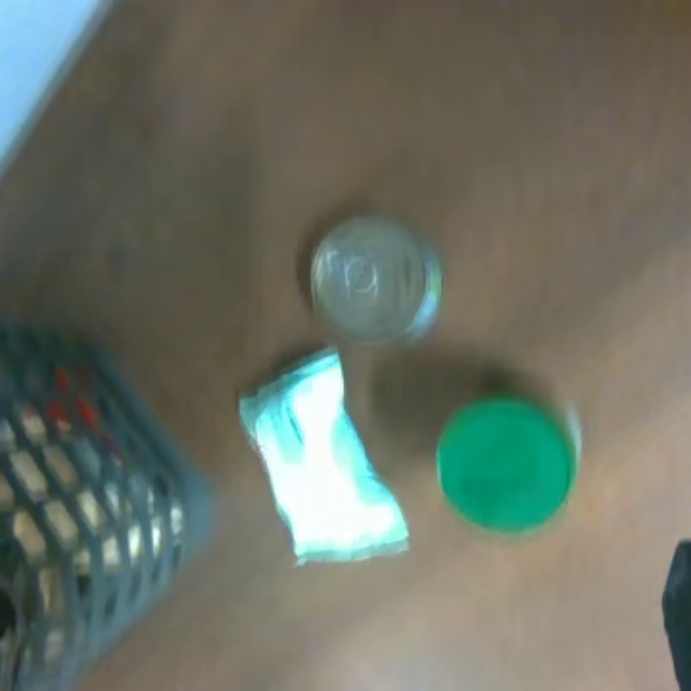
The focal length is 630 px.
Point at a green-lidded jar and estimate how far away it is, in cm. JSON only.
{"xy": [509, 448], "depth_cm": 29.9}
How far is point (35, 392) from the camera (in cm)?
40.6
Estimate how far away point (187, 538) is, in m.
0.438
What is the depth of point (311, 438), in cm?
38.6
